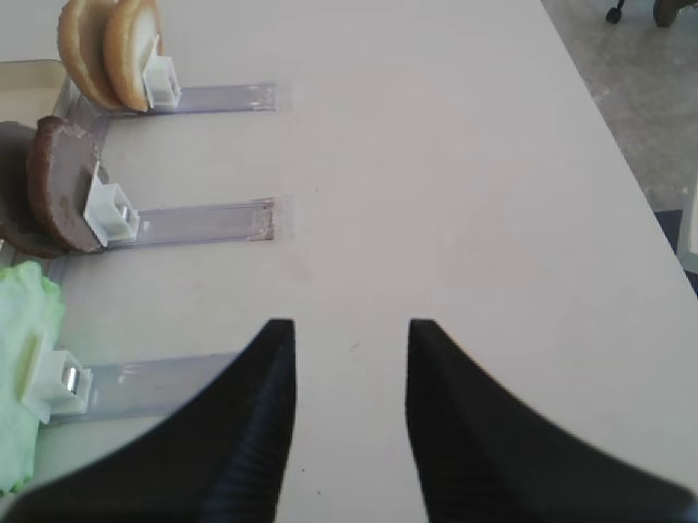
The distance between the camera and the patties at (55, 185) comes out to 32.5 centimeters.
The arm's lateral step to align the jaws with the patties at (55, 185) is 17.8 centimeters to the left.
